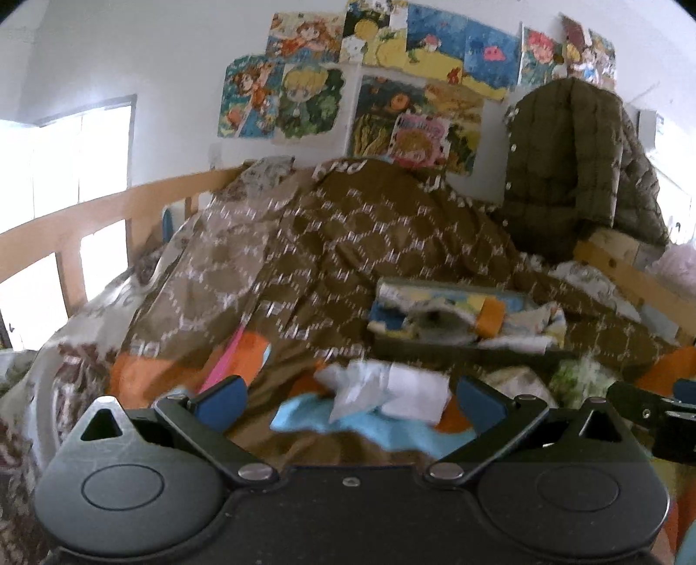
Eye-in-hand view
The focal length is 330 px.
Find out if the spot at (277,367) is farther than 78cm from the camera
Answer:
no
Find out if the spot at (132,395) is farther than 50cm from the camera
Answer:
no
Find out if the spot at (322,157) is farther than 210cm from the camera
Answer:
no
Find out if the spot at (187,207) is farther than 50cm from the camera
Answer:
yes
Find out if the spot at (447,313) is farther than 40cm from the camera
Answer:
yes
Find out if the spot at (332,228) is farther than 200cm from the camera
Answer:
no
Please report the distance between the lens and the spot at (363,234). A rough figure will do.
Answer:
76cm
